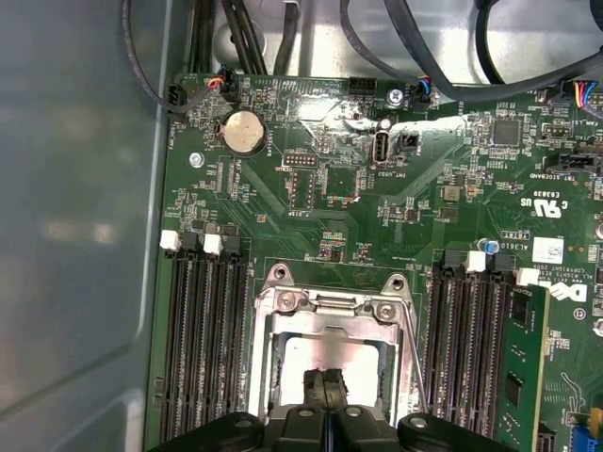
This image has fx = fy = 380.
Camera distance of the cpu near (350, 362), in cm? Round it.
17 centimeters.
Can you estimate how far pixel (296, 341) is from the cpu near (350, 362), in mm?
26 millimeters.
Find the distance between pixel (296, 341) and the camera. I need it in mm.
172 millimeters.
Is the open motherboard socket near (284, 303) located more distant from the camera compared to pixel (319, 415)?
Yes.
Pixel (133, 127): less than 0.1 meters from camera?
No.
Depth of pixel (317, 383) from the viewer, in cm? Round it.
15 centimeters.
